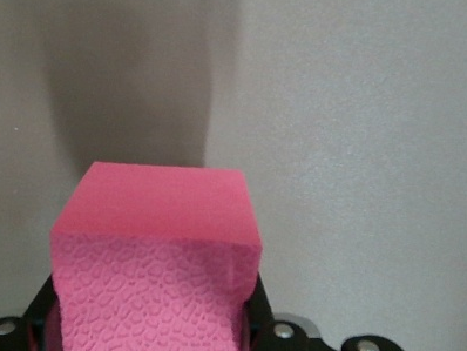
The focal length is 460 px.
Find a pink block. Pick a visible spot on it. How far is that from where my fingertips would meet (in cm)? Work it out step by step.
Where the fingertips would meet: at (157, 302), depth ≈ 16.4 cm
Pink block: at (156, 248), depth ≈ 12.5 cm
Ahead = object depth − fingertip depth = 12.5 − 16.4 = -3.9 cm
Right of the fingertips ≈ 0.2 cm
Down from the fingertips ≈ -3.0 cm
Straight-line distance = √(ahead² + right² + down²) = √((-3.9)² + 0.2² + (-3.0)²) = 4.9 cm
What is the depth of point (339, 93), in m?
0.210
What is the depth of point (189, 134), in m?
0.223
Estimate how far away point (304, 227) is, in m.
0.234
